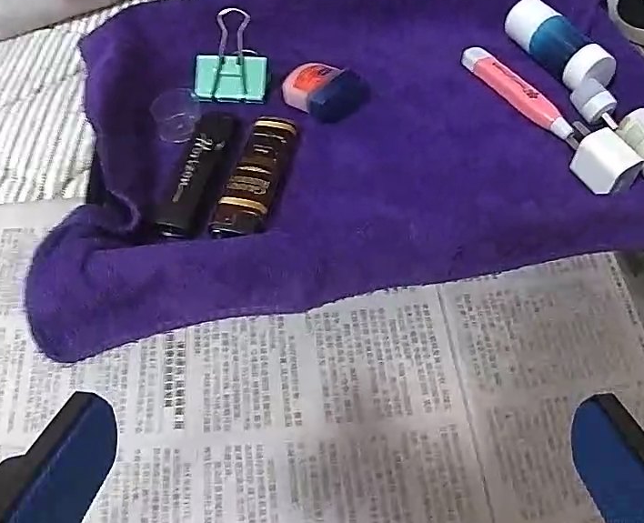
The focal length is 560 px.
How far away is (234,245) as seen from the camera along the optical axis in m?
0.219

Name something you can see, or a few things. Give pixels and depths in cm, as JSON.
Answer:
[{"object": "purple towel", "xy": [427, 191], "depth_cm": 27.5}]

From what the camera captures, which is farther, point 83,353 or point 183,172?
point 183,172

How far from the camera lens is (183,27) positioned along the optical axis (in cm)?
32.8

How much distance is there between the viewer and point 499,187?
0.277m

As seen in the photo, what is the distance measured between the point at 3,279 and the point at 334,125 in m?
0.195

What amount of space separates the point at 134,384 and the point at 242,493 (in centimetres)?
6.6

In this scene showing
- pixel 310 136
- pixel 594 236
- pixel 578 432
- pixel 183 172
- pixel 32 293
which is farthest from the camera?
pixel 310 136

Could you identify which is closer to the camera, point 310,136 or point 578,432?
point 578,432

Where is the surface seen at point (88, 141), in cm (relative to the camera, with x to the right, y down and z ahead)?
(-13.9, -7.0, 30.6)

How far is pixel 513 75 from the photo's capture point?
314 millimetres

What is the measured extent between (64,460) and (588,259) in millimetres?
251

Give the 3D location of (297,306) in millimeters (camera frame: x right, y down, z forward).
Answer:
(-10, 20, 240)

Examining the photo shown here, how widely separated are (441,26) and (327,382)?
0.259 meters

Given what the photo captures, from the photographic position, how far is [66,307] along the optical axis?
212 millimetres

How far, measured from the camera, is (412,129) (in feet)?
0.987

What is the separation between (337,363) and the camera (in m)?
0.229

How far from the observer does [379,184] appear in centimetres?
27.8
